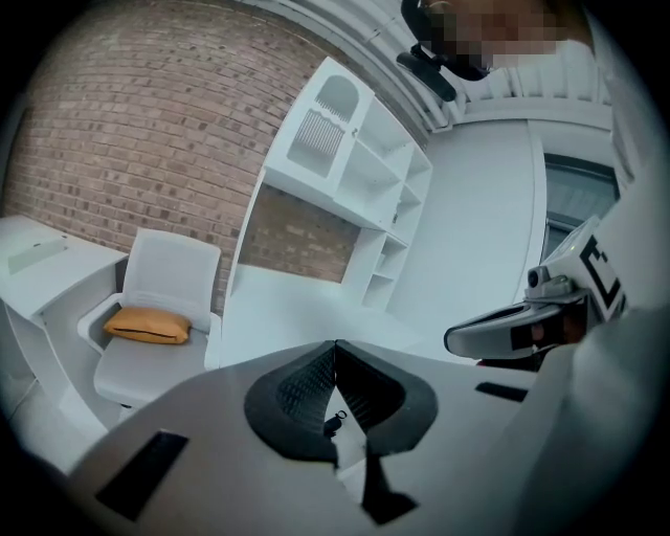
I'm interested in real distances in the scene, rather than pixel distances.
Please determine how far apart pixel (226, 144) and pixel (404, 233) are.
about 1177 millimetres
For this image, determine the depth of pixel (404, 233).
about 1046 millimetres
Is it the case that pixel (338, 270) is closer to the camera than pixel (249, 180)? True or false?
false
